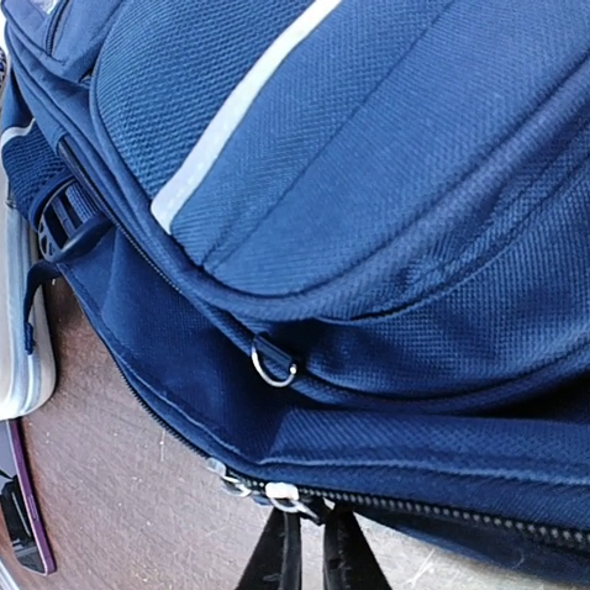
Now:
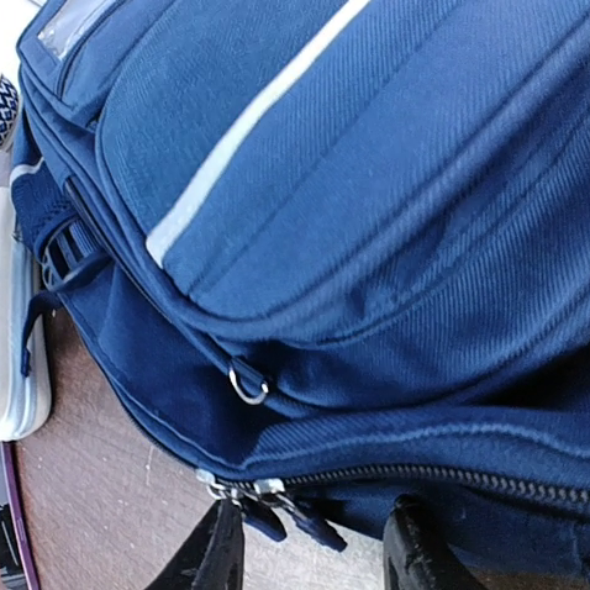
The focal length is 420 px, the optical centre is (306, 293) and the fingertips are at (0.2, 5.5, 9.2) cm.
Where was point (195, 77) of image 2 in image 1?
[201, 19]
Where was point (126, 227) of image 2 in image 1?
[127, 189]
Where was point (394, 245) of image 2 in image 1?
[463, 211]
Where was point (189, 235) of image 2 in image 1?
[201, 196]
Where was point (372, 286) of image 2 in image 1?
[418, 257]
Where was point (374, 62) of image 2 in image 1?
out of view
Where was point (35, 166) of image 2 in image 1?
[26, 127]
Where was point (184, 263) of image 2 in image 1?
[196, 228]
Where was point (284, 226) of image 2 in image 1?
[319, 186]
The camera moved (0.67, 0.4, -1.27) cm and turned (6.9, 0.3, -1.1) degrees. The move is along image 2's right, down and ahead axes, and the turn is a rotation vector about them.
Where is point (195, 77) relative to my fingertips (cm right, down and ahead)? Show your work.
Same point in image 1: (201, 19)
Lens distortion: too large to triangulate
Estimated depth ≈ 11.8 cm
Right of the camera ≈ -3.5 cm
Down from the camera ≈ -6.9 cm
Offset = (right, down, depth) - fingertips = (-3.5, -6.9, 11.8) - (0.2, 5.5, 9.2) = (-3.7, -12.4, 2.6) cm
If I closed now, would that point be between the fingertips? no
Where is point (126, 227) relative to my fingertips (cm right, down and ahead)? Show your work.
Same point in image 1: (127, 189)
Lens distortion: too large to triangulate
Estimated depth ≈ 11.8 cm
Right of the camera ≈ -5.4 cm
Down from the camera ≈ -2.0 cm
Offset = (right, down, depth) - fingertips = (-5.4, -2.0, 11.8) - (0.2, 5.5, 9.2) = (-5.6, -7.5, 2.6) cm
If I closed now, would that point be between the fingertips? no
